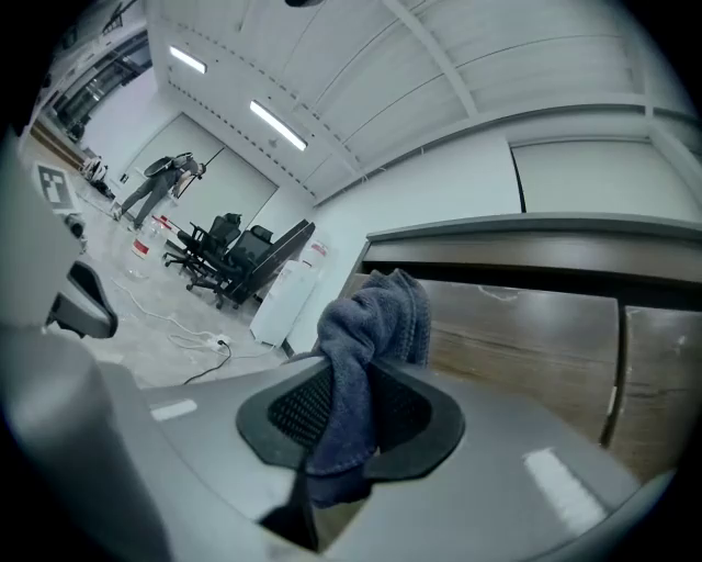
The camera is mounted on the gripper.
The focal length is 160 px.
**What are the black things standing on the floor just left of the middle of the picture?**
Black office chairs

**Which of these two is further from the camera: the cloth located at x=369, y=340, the point at x=400, y=203?**
The point at x=400, y=203.

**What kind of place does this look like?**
It looks like a large indoor workspace with white walls and strip lights on the ceiling.

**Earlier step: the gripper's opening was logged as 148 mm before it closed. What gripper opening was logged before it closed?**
148 mm

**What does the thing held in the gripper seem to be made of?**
It seems to be made of soft, fuzzy fabric, like towelling.

**Camera-to-point at x=233, y=344 range?**
Approximately 973 millimetres.

